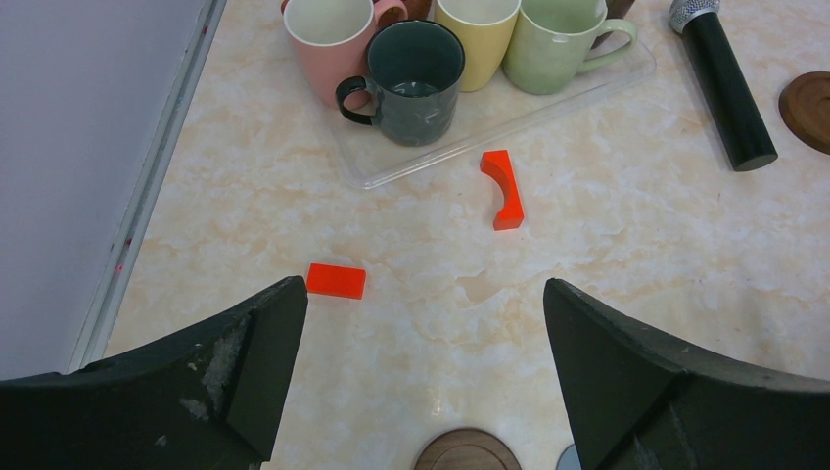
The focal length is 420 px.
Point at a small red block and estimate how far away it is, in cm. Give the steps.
Pixel: (338, 281)
Endpoints: (308, 277), (364, 284)
Size in the image = √((364 - 308)² + (284 - 277)²) = 56 px
Actual size ≈ 5.1 cm
Distance = focal length × actual size / size in the image = 420 × 5.1 / 56 = 38.2 cm
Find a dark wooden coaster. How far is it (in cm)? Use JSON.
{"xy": [805, 95], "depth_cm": 47.2}
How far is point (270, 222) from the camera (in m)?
0.414
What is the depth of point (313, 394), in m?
0.355
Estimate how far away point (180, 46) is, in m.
0.525
